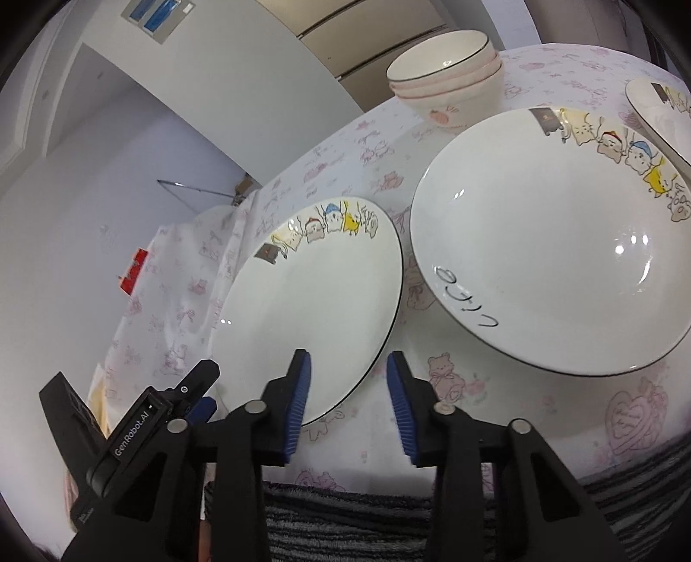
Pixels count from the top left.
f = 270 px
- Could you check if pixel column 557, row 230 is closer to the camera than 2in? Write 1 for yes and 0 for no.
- 0
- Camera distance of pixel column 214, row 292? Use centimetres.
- approximately 33.7cm
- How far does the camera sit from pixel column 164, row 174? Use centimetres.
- approximately 224.4cm
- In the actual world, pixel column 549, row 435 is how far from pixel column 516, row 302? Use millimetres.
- approximately 70mm
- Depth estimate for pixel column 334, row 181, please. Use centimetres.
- approximately 30.8cm
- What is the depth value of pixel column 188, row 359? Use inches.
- approximately 11.5in
